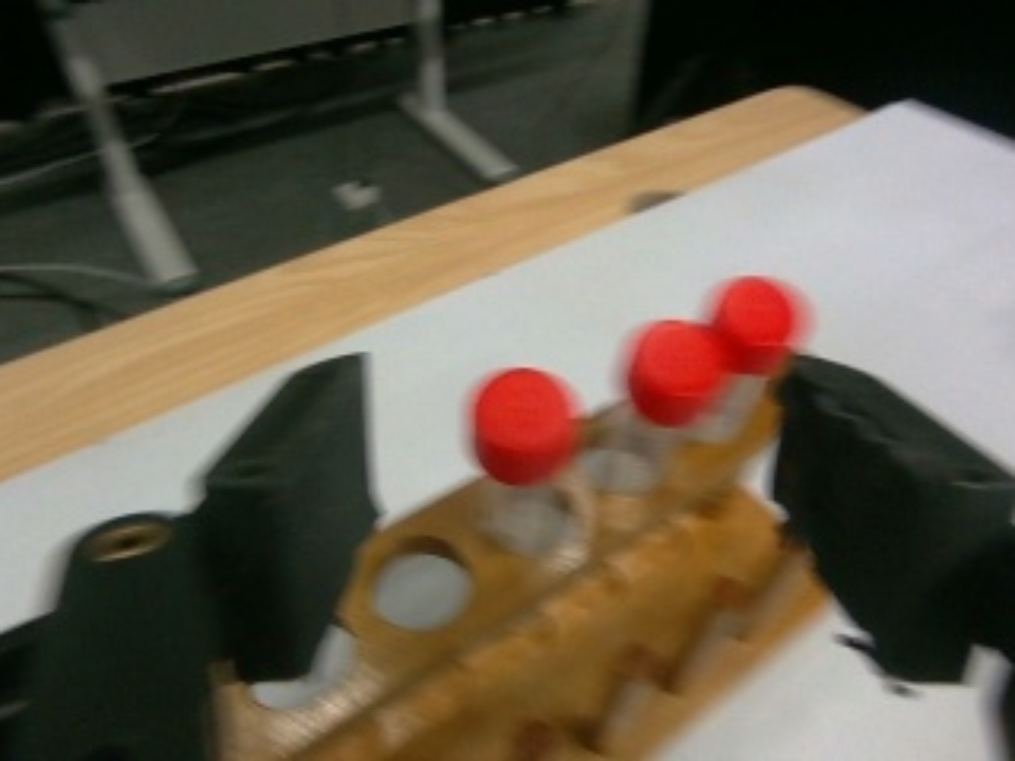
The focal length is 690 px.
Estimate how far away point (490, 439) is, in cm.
11.7
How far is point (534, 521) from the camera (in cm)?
15.2
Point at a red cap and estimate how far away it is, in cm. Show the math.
Location: (521, 404)
Endpoints: (524, 369), (524, 483)
Size in pixels = 483 - 369 = 114 px
Real size ≈ 2.0 cm
Depth = focal length × real size / size in pixels = 690 × 2.0 / 114 = 12.1 cm
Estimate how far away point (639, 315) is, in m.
0.350
